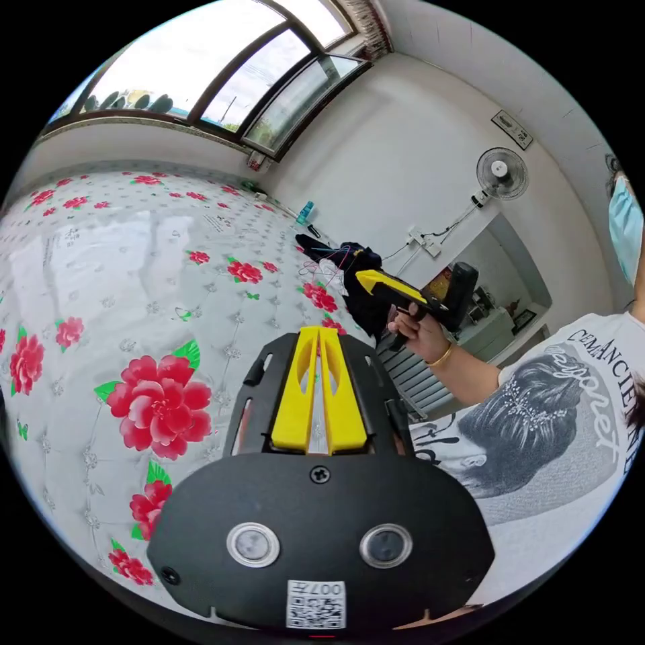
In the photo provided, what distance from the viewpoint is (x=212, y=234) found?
0.61 meters

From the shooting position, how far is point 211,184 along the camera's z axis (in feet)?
3.21

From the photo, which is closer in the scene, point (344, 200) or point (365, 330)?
point (365, 330)

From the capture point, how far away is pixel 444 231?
1168mm

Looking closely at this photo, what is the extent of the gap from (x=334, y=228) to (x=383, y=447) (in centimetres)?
170.5

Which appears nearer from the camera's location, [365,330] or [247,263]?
[247,263]

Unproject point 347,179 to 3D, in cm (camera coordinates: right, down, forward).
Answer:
(18.5, -121.6, 126.0)

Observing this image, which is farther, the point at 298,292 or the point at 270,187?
the point at 270,187

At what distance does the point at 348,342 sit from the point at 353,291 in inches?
34.63

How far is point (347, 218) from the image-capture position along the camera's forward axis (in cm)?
141.9

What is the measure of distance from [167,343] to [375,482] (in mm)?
386

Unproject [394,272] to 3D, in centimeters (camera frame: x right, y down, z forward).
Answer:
(57.0, -46.7, 146.5)

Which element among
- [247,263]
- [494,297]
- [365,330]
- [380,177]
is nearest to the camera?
[247,263]

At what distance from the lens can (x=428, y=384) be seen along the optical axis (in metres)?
1.59

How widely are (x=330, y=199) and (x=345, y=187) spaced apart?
0.528 ft

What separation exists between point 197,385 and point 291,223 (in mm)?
1406

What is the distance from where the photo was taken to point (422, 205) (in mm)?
1148

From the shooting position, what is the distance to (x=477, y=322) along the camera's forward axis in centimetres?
278.5

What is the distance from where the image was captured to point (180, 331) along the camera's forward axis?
12.17 inches

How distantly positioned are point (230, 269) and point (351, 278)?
61.6 centimetres

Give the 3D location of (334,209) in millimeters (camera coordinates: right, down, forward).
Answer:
(79, -1013, 1422)

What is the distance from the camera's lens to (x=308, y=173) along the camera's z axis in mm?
1336

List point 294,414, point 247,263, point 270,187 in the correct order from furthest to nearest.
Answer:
point 270,187, point 247,263, point 294,414
